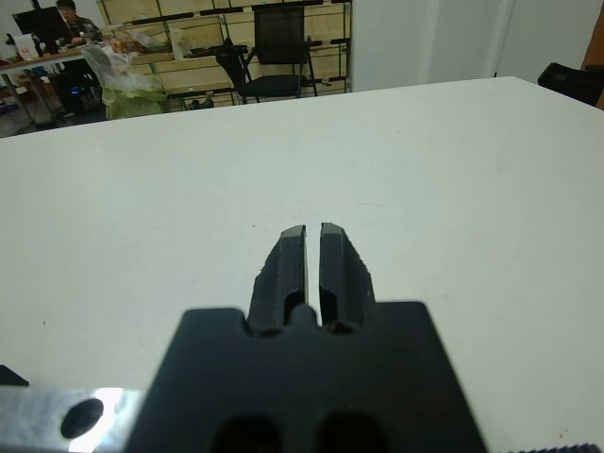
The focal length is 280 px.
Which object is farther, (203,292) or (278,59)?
(278,59)

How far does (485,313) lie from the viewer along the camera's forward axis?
0.524 feet

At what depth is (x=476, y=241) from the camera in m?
0.204

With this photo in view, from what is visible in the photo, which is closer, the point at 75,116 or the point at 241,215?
the point at 241,215

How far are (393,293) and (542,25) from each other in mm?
2202

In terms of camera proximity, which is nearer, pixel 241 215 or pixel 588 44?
pixel 241 215

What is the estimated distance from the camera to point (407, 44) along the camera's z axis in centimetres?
190.7

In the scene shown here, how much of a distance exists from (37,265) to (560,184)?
452mm

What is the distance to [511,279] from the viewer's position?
0.176 metres

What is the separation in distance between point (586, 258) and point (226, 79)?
226.3 centimetres

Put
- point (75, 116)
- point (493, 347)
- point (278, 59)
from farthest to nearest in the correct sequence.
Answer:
point (75, 116) > point (278, 59) > point (493, 347)

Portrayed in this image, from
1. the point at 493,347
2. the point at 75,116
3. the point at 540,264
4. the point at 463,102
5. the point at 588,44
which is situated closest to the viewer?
the point at 493,347

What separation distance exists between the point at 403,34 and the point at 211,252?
2.275 m

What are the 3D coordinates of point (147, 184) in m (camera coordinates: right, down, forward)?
(-0.180, -0.063, 0.307)

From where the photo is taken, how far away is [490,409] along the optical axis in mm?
124

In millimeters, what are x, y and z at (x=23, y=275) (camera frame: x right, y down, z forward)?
(-227, 26, 214)

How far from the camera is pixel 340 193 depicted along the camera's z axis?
26.3cm

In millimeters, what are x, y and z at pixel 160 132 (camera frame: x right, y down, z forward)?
(-234, -170, 432)

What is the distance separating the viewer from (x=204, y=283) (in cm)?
19.2

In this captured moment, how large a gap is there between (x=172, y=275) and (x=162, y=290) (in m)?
0.013

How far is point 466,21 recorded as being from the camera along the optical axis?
1.782m

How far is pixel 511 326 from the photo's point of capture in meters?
0.153

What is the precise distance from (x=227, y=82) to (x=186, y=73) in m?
0.277
